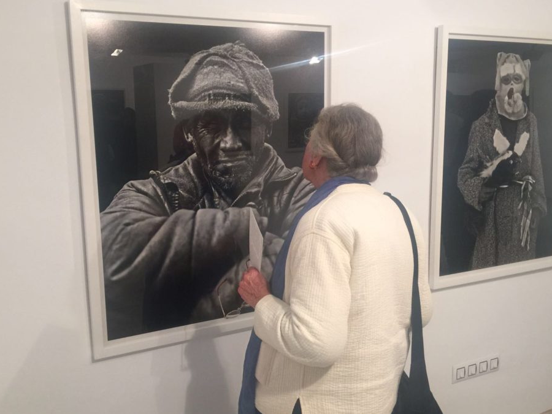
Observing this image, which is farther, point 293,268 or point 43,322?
point 43,322

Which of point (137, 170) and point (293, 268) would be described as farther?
point (137, 170)

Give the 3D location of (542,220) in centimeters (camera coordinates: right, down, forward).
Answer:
(118, 6, 197)

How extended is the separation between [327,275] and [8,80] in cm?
90

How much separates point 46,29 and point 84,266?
624mm

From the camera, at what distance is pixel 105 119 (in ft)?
3.77

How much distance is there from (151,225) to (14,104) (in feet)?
1.52

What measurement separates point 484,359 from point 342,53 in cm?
149

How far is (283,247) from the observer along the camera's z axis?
3.52ft

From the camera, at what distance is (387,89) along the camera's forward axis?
1.56m

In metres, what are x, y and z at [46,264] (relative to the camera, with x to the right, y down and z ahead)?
(-0.62, 0.15, 1.15)

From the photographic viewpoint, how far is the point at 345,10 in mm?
1438

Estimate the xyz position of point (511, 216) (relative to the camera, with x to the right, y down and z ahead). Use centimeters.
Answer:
(99, 4, 187)

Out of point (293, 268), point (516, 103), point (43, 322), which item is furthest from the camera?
point (516, 103)

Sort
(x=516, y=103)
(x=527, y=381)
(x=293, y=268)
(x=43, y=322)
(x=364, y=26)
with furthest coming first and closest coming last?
(x=527, y=381) > (x=516, y=103) > (x=364, y=26) > (x=43, y=322) > (x=293, y=268)

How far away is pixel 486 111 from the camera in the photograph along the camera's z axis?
1739 millimetres

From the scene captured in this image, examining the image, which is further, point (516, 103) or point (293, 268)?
point (516, 103)

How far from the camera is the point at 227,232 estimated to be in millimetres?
1357

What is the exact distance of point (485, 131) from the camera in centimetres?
174

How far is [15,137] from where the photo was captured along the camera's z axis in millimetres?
1069

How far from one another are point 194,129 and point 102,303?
0.56 m

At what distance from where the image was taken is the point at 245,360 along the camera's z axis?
1131 mm

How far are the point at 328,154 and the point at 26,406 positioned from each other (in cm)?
107
